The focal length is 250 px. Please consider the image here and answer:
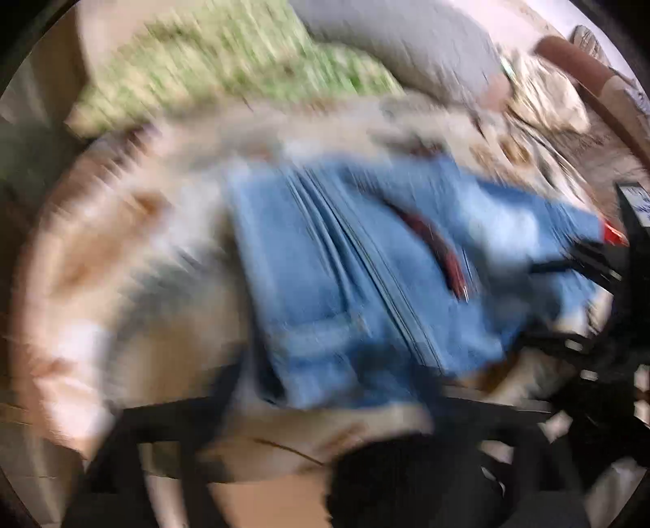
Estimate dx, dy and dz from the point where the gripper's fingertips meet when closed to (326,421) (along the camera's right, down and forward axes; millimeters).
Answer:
(2, 62, 19)

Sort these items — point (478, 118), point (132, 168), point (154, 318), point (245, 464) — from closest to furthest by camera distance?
point (245, 464) → point (154, 318) → point (132, 168) → point (478, 118)

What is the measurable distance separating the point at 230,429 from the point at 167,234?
176mm

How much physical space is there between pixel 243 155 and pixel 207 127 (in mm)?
107

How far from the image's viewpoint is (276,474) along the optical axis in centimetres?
13.7

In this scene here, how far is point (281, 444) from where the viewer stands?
14.2 cm

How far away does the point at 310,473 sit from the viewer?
0.459ft

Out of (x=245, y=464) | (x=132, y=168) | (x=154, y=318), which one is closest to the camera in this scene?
(x=245, y=464)

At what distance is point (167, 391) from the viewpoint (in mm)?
142

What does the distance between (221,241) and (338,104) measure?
339 mm

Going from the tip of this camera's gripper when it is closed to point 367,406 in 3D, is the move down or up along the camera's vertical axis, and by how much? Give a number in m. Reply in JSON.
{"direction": "down", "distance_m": 0.053}

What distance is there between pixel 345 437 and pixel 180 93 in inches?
19.99

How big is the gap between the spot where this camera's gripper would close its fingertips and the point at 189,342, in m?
0.101

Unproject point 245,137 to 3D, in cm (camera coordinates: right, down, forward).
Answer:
(-10.7, -19.4, 29.0)

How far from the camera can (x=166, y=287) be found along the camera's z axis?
17.4cm

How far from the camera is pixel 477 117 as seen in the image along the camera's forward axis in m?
0.434

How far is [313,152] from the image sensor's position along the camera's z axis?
27.8 centimetres

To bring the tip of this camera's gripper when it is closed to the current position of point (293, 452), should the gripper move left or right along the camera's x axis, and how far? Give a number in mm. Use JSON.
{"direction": "left", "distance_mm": 21}

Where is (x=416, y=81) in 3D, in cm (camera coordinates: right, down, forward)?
(21.5, -45.7, 41.1)

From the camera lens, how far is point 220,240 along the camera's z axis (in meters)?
0.199

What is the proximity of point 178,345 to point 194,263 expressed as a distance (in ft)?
0.222

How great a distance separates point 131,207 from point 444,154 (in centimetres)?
43.3

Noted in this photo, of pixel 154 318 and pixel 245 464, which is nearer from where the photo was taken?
pixel 245 464

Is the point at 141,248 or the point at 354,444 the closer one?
the point at 354,444

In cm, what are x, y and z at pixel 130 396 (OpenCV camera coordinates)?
(-14.9, 9.1, 13.4)

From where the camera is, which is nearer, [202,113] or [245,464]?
[245,464]

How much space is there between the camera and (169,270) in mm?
181
